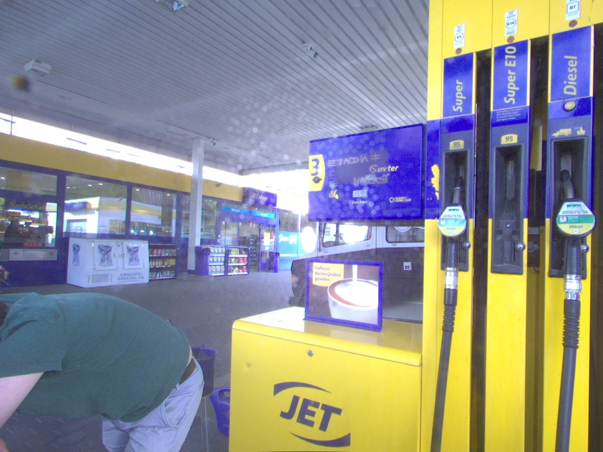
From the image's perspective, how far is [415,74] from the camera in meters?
1.16

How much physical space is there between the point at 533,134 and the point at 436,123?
315mm

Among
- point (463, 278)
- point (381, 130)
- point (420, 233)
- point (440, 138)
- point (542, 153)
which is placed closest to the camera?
point (542, 153)

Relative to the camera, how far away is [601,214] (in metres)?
1.11

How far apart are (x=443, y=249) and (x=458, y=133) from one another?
419 mm

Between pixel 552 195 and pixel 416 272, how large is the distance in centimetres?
438

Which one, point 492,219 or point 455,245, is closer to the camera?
point 492,219

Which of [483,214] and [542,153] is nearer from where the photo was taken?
[542,153]

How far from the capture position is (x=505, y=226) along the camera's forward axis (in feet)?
3.87

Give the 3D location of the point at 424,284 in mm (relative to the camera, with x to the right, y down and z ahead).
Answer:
(1785, 793, 5183)

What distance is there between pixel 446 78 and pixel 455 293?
430 centimetres

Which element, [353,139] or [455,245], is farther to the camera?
[353,139]

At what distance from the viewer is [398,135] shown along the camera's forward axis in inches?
58.2

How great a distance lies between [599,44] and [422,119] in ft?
1.66

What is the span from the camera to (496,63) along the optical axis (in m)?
1.10

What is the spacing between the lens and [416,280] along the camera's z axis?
524 cm

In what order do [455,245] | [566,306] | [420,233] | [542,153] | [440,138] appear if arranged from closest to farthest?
1. [542,153]
2. [440,138]
3. [455,245]
4. [420,233]
5. [566,306]

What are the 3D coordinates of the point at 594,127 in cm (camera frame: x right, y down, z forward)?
(93, -30, 115)

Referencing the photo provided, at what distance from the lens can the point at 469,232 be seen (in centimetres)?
116

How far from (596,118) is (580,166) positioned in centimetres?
15

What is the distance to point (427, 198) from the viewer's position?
1176 millimetres

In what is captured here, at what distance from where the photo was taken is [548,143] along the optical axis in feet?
3.63

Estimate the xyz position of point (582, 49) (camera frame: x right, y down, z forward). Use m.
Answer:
(0.77, -0.46, 1.00)
